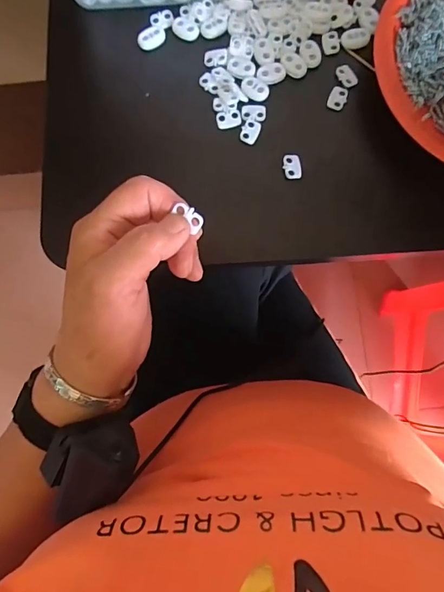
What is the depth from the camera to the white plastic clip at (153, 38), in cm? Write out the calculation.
Edge pixels: (137, 38), (165, 38)
Physical size parallel to the image plane ≈ 2.3 cm
Apparent size = 165 - 137 = 28 px
Focal length ≈ 420 px
Distance from the camera = focal length × physical size / apparent size = 420 × 2.3 / 28 = 34.5 cm
